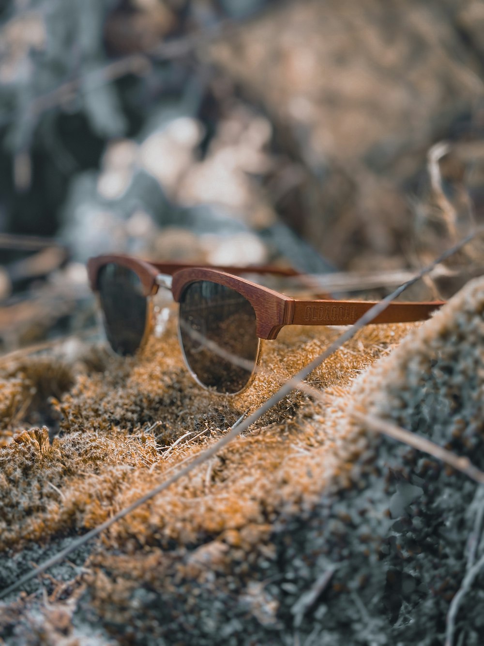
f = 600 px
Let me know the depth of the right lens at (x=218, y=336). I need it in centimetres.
The camera is 23.8 cm from the right lens at (x=218, y=336).
